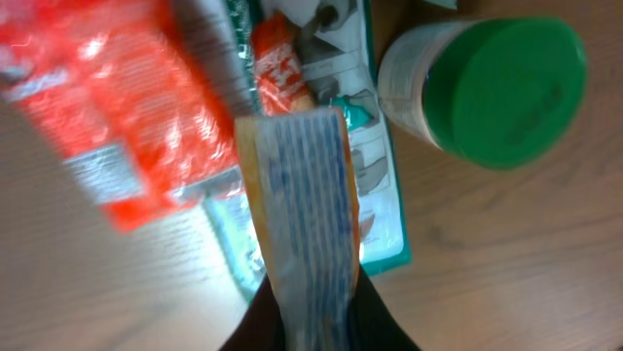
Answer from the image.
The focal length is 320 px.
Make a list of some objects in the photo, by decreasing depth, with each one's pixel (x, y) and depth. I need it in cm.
1. red plastic packet: [280, 83], 17.1 cm
2. red plastic packet: [134, 125], 15.2 cm
3. jar with green lid: [494, 94], 13.6 cm

